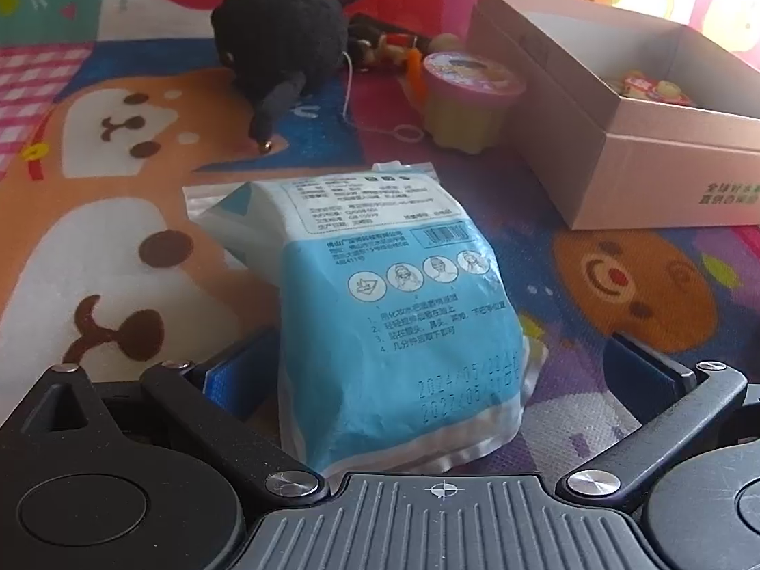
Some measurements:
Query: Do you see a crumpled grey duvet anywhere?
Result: No
Query: camera to the colourful play mat seen at (65, 171) distance pls
(Unit: centimeters)
Result: Approx. 20.5 cm
Query: Locate the black plush toy and estimate the distance from the camera (centimeters).
Result: (283, 41), 25.4 cm
Query: Where in the image do you see a pink-lidded jelly cup, and how far from the camera (in centimeters)?
Result: (471, 99), 24.4 cm
